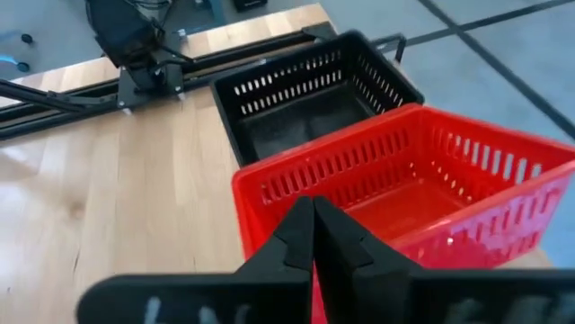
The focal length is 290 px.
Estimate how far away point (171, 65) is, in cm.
55.8
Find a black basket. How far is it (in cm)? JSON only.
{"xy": [292, 99], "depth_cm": 32.7}
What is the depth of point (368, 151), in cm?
22.1
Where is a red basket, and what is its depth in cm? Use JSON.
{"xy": [450, 183], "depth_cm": 21.8}
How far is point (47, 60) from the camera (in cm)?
201.9
